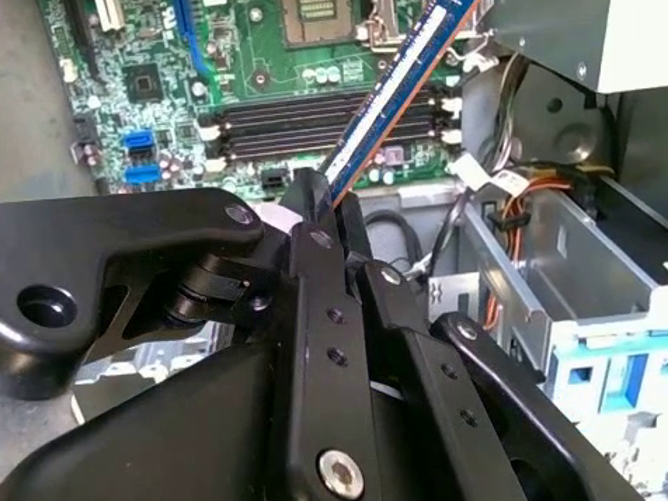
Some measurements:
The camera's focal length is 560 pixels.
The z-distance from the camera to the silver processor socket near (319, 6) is 31.7 cm.
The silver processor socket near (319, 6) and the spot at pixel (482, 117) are 13.1 cm apart.
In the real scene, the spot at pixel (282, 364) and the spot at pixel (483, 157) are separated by 33.0 cm, point to point.
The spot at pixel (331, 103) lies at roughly 34.2 cm from the camera.
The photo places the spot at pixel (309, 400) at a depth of 7.5 cm.
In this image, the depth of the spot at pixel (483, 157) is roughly 38.6 cm.
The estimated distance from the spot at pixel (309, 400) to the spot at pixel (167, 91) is 30.2 cm.
